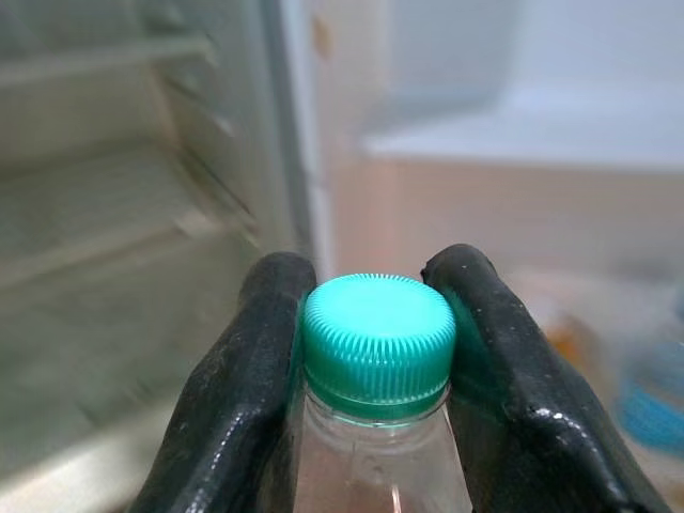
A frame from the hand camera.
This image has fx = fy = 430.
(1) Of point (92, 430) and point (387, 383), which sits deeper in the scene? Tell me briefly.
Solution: My answer is point (92, 430).
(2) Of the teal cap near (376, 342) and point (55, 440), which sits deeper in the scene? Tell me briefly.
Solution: My answer is point (55, 440).
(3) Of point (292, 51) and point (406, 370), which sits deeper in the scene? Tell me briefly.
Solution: My answer is point (292, 51).
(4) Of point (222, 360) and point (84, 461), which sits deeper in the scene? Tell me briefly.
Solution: My answer is point (84, 461).
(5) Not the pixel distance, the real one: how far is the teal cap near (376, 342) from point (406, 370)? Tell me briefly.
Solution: The distance is about 7mm.
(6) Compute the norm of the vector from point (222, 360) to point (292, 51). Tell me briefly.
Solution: Around 227mm.
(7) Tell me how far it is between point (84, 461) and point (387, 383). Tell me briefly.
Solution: The distance is about 519mm.
